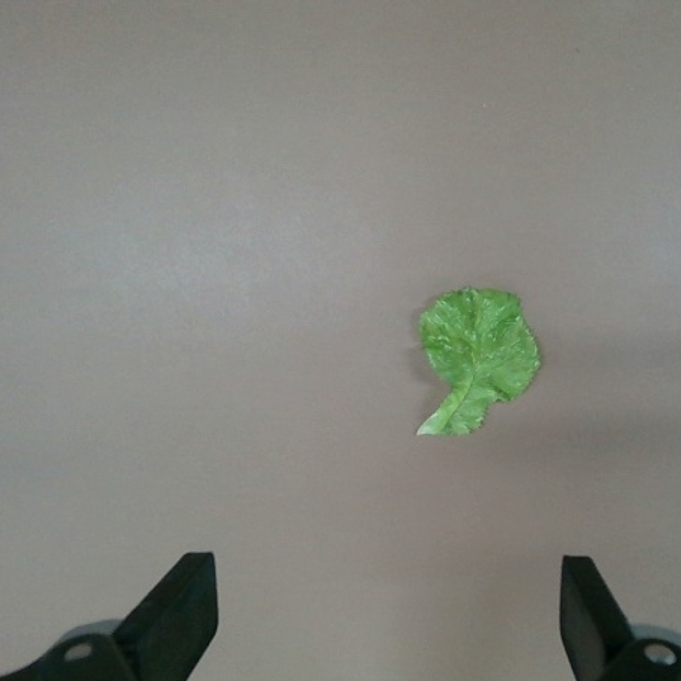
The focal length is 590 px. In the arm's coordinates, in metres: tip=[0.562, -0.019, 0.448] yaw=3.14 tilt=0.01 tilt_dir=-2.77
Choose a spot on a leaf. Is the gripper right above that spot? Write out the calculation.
Leaf: at (478, 342)
Going straight down, the gripper lands at: (410, 392)
Error right in the picture ~ 0.070 m
Error up in the picture ~ 0.050 m
Picture right, in the arm's axes = (cos(yaw), sin(yaw)) = (cos(3.14), sin(3.14)) = (-1.000, 0.002)
Picture up, in the arm's axes = (-sin(yaw), cos(yaw)) = (-0.002, -1.000)
Move = error right * picture right + error up * picture up = 0.070 * (-1.000, 0.002) + 0.050 * (-0.002, -1.000) = (-0.070, -0.050) m
New position = tip + move = (0.562, -0.019) + (-0.070, -0.050) = (0.492, -0.069) m
Distance to move = sqrt((-0.070)**2 + (-0.050)**2) = 0.086 m
Lined up (within 0.02 m)? 0.086 >= 0.02, so no
